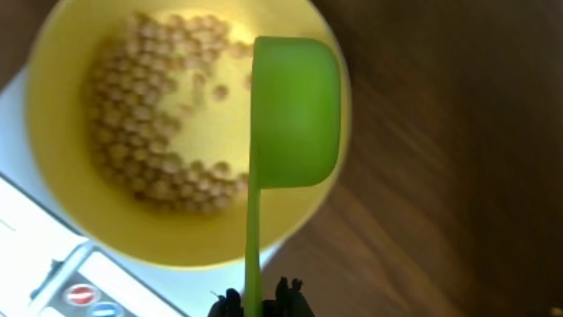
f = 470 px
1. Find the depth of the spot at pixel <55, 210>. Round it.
0.21m
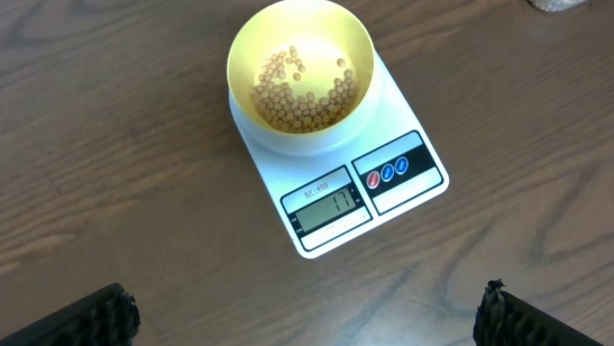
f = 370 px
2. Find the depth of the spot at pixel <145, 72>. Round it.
0.40m
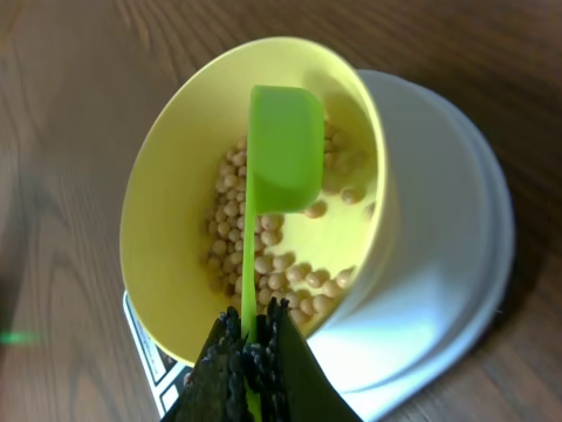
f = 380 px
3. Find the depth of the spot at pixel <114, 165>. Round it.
0.34m
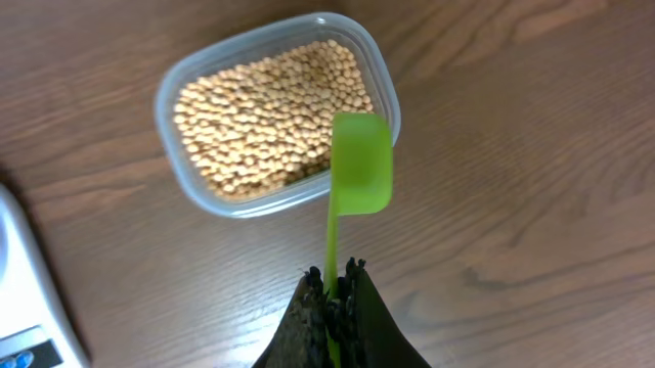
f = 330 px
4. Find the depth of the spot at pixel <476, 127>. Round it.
0.31m
